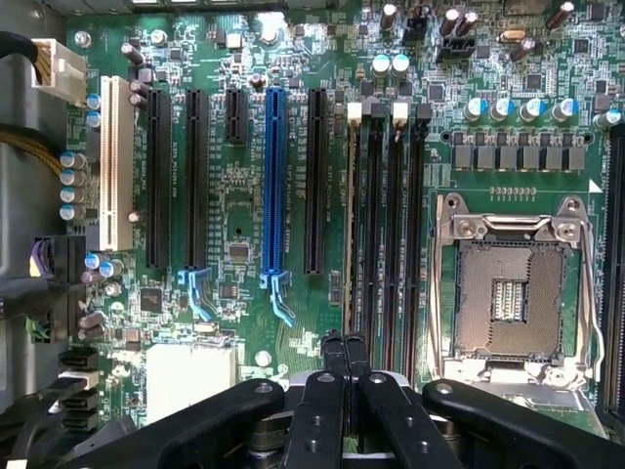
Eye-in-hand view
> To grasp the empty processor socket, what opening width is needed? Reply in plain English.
That'd be about 4.7 cm.
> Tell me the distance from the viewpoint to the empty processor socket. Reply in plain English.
Estimated at 18.6 cm.
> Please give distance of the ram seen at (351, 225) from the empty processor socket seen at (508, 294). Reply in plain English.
8.3 cm
